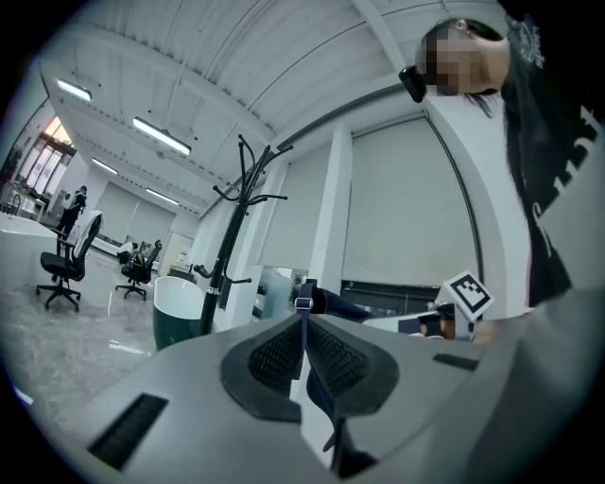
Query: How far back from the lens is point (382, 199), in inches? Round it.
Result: 35 in
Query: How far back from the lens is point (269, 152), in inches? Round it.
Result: 76 in
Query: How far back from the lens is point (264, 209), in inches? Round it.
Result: 61 in
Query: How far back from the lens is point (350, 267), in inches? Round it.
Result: 34 in
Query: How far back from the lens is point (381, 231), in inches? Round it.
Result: 32 in
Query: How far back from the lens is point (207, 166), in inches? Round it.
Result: 101 in
